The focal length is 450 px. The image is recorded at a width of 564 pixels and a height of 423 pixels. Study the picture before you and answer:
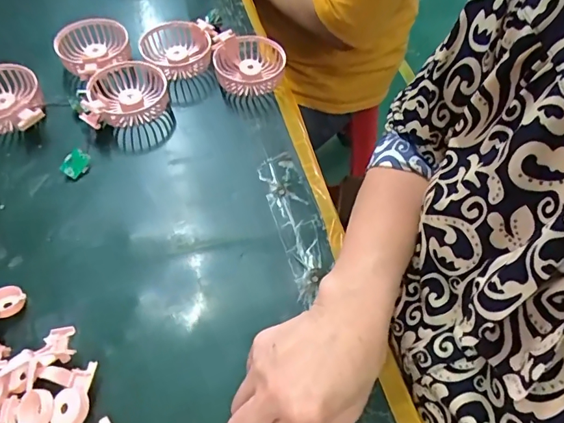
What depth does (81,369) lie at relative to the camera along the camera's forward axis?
0.366 meters

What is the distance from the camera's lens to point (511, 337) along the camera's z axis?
0.274 m

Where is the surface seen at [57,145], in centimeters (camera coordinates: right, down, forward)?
(-24.8, -7.4, 50.1)

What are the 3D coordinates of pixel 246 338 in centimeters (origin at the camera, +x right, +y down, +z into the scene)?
(-3.1, 11.2, 40.1)

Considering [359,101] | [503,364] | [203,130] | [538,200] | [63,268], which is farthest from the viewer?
[359,101]

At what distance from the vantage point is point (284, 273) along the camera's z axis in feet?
1.423

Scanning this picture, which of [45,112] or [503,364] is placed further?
[45,112]

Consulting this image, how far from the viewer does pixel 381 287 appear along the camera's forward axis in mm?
328

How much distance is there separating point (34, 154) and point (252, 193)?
24.7 centimetres

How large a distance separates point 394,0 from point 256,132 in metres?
0.288

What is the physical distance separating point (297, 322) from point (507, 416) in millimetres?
143

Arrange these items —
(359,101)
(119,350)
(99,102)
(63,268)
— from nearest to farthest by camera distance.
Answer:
(119,350), (63,268), (99,102), (359,101)

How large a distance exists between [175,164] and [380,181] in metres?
0.231

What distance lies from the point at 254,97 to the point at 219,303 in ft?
0.885

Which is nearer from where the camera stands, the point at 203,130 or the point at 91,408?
the point at 91,408

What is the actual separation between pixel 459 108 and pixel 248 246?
0.750ft

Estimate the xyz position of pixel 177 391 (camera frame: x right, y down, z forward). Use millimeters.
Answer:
(-84, 145, 363)

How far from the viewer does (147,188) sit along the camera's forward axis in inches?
18.94

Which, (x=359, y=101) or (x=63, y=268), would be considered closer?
(x=63, y=268)

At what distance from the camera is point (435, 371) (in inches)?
13.37

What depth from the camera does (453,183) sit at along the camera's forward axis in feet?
1.026

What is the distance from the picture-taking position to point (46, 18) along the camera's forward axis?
674 mm

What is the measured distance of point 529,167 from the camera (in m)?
0.252
